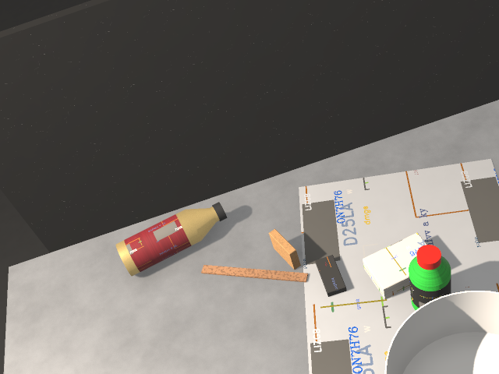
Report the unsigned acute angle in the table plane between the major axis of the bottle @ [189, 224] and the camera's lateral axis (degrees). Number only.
25

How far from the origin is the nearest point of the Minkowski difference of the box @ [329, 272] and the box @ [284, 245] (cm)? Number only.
2.3

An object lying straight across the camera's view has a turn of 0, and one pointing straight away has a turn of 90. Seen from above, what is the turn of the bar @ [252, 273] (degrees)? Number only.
14

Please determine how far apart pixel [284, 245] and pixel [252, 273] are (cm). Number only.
7.2

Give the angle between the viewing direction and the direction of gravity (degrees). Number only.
44

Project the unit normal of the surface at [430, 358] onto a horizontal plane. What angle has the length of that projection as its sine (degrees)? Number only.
0

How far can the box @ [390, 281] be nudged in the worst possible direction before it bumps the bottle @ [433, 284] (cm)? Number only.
0.6

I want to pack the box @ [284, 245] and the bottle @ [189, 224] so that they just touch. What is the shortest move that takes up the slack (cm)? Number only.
9.3

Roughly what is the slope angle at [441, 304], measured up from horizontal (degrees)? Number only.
89

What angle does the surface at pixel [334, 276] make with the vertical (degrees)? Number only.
90

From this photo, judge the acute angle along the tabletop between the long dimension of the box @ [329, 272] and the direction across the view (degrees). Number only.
77

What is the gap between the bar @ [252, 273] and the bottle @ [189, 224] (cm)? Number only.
4.0

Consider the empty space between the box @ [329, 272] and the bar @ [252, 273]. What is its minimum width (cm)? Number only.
1.6

